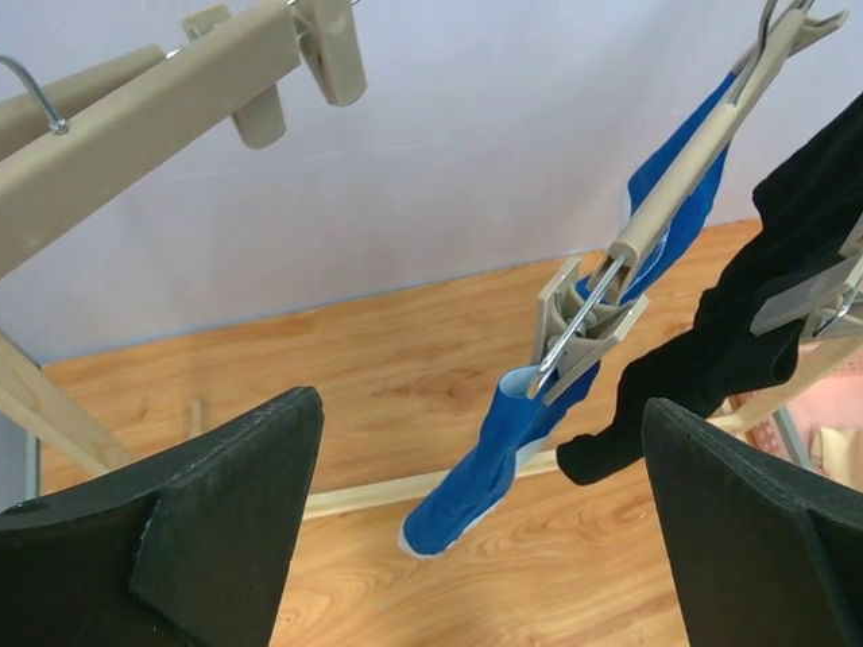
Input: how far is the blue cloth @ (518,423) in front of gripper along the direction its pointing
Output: The approach depth from the fingertips to the blue cloth @ (518,423) is about 1.8 centimetres.
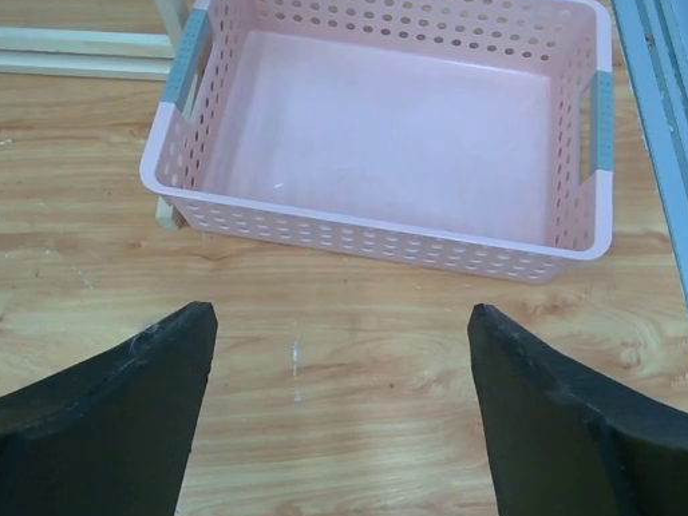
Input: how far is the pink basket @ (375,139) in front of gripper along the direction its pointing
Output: The approach depth from the fingertips to the pink basket is about 28.3 centimetres.
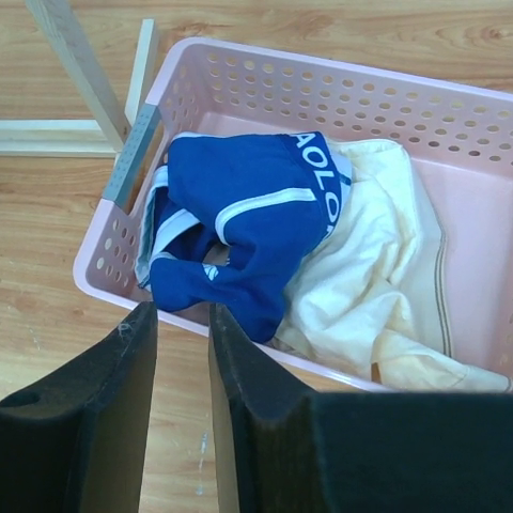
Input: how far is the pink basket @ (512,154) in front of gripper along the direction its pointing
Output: The approach depth from the fingertips to the pink basket is about 19.0 centimetres.
